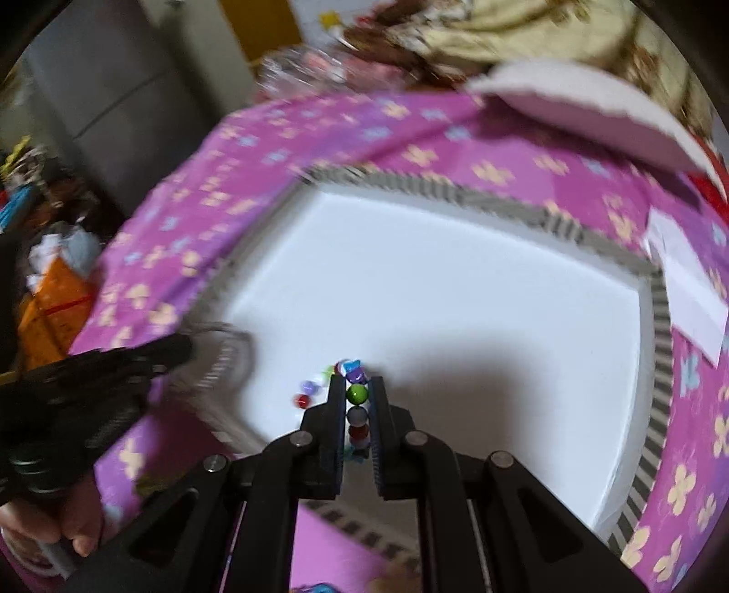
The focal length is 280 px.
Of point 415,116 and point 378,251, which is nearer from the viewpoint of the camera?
point 378,251

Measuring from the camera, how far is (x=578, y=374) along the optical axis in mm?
129

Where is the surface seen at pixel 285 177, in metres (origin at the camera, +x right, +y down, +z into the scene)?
(-0.084, -0.171, 0.320)

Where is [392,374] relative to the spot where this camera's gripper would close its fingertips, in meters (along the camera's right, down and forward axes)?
(0.023, 0.001, 0.034)

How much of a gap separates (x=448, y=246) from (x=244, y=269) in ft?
0.550

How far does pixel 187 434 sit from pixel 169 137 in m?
1.274

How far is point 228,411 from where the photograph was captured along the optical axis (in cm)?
17.5

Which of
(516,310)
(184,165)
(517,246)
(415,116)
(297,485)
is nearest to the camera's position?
(297,485)

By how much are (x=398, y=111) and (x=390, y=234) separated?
302 millimetres

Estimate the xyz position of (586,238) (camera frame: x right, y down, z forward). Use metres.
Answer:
(0.170, -0.053, 0.143)

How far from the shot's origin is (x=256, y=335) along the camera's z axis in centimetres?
20.2

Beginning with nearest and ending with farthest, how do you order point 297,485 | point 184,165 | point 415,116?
point 297,485 → point 415,116 → point 184,165

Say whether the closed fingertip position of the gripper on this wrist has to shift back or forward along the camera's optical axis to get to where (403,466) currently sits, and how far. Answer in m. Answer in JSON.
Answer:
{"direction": "back", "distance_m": 0.059}

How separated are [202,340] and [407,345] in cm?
16.3

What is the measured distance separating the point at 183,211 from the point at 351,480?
43.5 centimetres

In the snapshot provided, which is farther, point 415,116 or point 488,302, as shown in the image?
point 415,116

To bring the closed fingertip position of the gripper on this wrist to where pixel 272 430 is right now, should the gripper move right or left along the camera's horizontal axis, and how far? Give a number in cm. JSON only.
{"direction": "left", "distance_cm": 5.1}

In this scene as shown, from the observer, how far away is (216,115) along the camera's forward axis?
3.749ft

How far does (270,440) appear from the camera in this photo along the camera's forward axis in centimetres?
15.8

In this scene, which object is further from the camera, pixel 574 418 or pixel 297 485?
pixel 574 418

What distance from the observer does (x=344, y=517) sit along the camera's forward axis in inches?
4.48

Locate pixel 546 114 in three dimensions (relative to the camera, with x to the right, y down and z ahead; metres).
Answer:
(0.239, -0.242, 0.212)

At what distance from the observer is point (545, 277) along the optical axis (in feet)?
0.543

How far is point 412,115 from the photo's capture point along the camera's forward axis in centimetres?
34.8

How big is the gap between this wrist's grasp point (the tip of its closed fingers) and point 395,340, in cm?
5.6

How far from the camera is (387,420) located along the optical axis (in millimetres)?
91

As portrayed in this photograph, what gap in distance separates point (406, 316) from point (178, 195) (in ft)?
1.557
